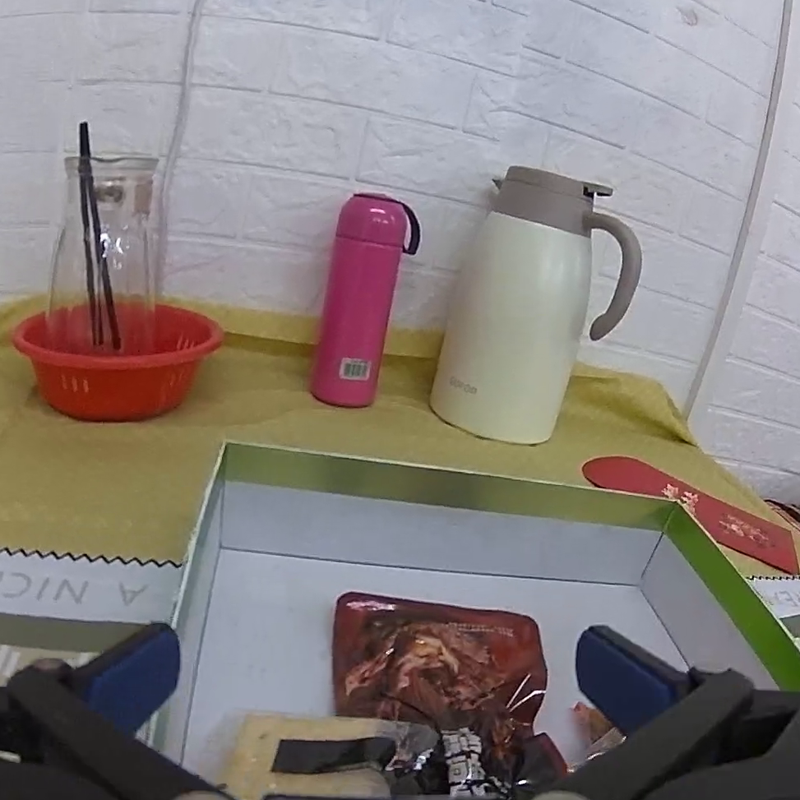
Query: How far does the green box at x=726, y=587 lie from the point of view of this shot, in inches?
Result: 11.8
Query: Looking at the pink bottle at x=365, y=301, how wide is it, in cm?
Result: 6.4
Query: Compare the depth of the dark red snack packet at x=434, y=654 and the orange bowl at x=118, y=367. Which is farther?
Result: orange bowl
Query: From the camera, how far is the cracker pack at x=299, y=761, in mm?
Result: 203
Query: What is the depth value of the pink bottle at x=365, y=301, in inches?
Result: 21.2
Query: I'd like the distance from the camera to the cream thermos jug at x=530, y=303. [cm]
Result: 52.6
